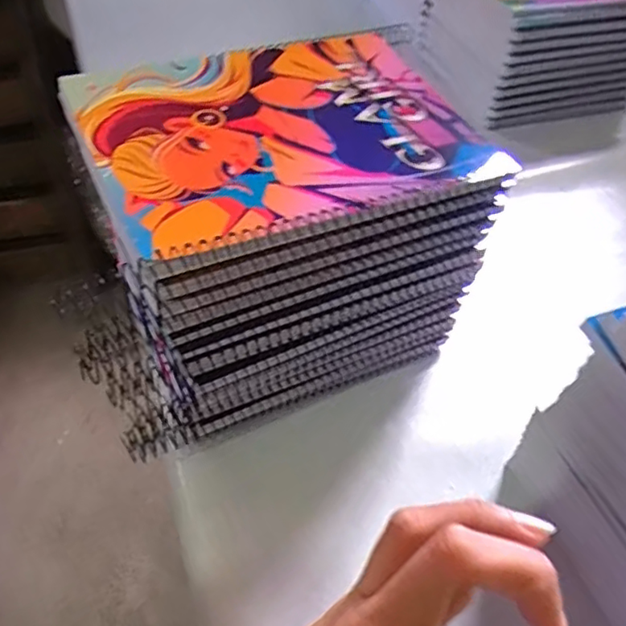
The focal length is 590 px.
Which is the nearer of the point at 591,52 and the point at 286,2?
the point at 591,52

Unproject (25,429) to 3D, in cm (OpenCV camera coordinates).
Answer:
(-57.6, 23.3, 117.1)

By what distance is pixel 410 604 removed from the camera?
17.0 cm

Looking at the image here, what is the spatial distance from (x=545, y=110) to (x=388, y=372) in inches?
15.36

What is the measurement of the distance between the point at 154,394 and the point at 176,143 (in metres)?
0.129

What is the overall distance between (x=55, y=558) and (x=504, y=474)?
0.923 metres

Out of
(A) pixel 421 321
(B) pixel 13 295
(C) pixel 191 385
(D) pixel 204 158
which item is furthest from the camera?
(B) pixel 13 295

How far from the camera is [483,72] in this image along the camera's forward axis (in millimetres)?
596

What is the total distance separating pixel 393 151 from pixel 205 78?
0.113 metres

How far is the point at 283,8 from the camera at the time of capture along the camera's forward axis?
3.347 ft

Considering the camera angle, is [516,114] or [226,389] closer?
[226,389]

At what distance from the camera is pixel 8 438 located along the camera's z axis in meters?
1.160

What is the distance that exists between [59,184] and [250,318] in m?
1.140

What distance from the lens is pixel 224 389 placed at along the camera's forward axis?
1.075 feet

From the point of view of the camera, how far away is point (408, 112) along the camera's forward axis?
0.330 metres

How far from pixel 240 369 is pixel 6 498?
0.980m

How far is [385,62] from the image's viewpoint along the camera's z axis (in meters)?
0.357

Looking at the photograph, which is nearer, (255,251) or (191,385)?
(255,251)

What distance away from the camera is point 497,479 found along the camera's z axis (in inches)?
14.88

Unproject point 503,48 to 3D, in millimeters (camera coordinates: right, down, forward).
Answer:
(182, -253, 559)

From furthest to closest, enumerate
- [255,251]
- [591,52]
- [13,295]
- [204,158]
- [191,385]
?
[13,295], [591,52], [191,385], [204,158], [255,251]

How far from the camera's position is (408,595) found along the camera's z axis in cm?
17.2

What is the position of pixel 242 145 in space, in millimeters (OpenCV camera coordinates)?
(-35, -84, 291)
